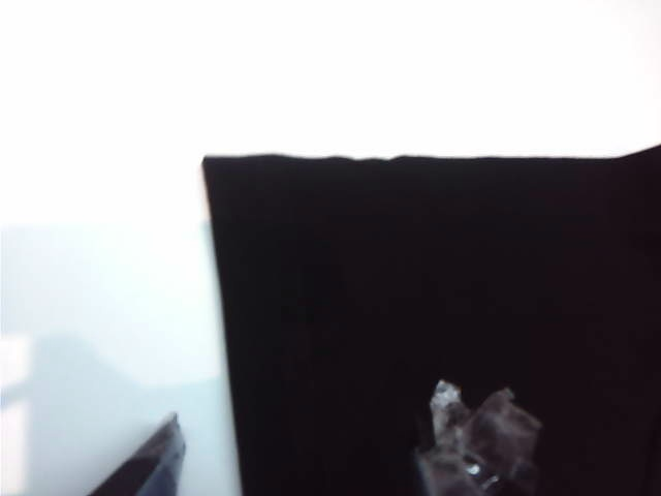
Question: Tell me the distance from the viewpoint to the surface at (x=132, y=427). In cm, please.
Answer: 10.1 cm

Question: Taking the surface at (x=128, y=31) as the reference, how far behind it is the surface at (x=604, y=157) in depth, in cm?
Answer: 7.5 cm

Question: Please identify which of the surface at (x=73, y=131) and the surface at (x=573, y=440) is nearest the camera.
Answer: the surface at (x=73, y=131)

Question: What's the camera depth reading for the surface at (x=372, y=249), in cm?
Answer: 14.0 cm

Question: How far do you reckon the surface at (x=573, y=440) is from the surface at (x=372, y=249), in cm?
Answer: 9.0 cm

